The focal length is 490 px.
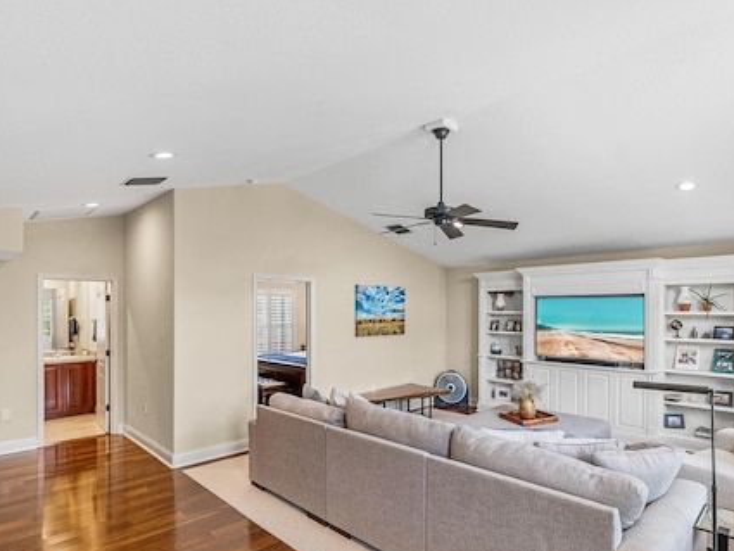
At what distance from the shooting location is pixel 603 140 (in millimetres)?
3799

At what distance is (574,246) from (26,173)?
537 cm

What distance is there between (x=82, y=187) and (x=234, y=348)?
206 centimetres

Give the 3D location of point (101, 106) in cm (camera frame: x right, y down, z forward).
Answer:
(-121, -76, 249)

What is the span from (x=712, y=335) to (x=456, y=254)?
3.39m

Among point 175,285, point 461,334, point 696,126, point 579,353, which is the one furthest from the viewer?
point 461,334

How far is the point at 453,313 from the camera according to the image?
7.78m

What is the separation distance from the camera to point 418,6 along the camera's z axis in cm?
199

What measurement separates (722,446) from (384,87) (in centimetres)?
342

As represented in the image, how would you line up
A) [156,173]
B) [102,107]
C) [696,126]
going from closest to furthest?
[102,107] → [696,126] → [156,173]

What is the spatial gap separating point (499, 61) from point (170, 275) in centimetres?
374

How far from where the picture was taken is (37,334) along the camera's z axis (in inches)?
218

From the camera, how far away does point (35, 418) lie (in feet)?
18.1

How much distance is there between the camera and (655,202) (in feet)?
14.9

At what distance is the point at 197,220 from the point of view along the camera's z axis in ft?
17.0

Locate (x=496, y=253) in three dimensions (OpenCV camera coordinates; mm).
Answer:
(1830, -286, 6800)

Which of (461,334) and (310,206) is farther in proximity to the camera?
(461,334)

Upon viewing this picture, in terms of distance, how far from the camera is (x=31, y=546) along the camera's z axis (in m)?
3.19

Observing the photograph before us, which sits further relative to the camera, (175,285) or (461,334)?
(461,334)

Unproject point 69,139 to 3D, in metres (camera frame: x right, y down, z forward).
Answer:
(-1.55, -0.70, 2.85)

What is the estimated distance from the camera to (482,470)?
7.67ft

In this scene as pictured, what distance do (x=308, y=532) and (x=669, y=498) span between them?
2.25 meters
